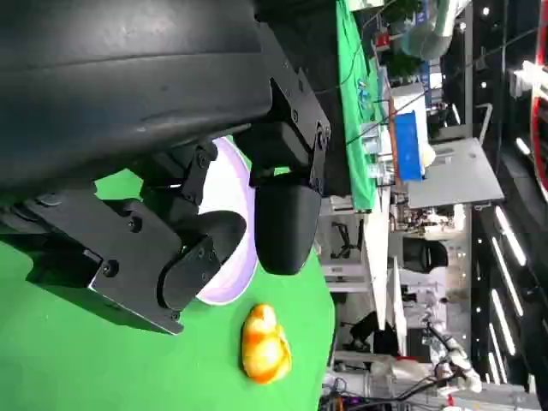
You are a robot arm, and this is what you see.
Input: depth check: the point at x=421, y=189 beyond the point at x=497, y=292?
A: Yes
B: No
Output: B
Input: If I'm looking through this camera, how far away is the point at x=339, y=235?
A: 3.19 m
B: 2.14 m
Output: A
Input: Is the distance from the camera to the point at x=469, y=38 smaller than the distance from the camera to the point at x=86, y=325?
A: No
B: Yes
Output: A
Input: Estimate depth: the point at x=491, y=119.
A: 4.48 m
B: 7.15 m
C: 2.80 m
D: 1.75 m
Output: A
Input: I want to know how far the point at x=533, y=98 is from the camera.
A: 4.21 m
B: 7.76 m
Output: A
